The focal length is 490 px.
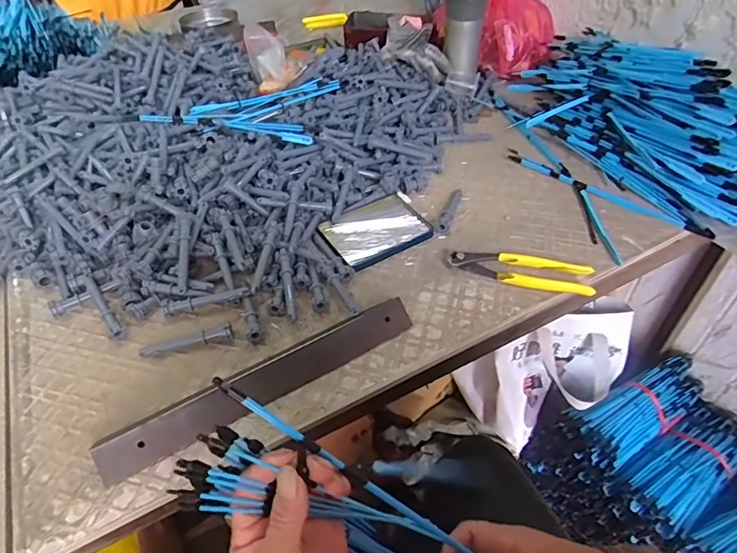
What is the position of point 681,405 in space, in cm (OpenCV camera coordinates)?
(54.9, 22.7, 86.4)

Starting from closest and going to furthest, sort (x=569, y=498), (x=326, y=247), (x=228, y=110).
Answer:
(x=326, y=247)
(x=228, y=110)
(x=569, y=498)

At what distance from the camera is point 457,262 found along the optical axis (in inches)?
23.27

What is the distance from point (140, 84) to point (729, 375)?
1113mm

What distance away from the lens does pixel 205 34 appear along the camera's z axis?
3.379ft

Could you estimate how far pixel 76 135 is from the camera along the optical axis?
75.5cm

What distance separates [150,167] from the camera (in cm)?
63.0

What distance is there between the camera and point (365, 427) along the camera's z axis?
1.04 m

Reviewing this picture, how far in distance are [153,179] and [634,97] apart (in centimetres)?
66.7

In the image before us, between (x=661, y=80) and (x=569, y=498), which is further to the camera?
(x=569, y=498)

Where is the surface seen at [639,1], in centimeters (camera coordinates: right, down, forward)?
(43.9, -44.5, 77.5)

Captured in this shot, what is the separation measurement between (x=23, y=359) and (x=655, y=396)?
3.028ft

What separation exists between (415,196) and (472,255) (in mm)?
152

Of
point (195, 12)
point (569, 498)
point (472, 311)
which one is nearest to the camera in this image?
point (472, 311)

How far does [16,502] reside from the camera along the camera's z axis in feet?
1.39

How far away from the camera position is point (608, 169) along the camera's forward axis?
0.69m

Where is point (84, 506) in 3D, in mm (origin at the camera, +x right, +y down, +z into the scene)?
(-236, 190, 418)

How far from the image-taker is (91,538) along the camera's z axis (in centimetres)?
40.5

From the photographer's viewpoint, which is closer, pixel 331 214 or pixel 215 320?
pixel 215 320

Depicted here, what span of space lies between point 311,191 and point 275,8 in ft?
2.61

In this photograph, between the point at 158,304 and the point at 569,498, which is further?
the point at 569,498

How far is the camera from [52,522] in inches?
16.15

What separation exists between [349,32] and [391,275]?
2.077ft
